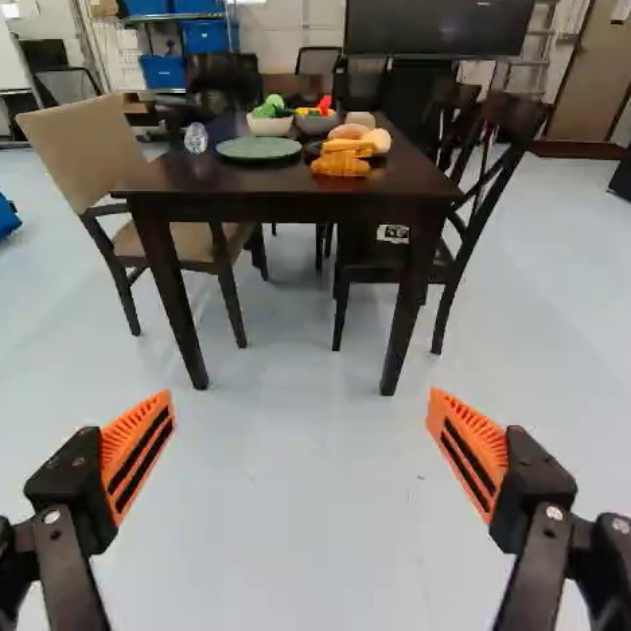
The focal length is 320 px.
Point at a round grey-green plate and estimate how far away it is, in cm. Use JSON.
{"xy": [250, 150], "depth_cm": 90.5}
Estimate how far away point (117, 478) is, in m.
0.125
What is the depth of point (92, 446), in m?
0.121
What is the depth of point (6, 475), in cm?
93.4
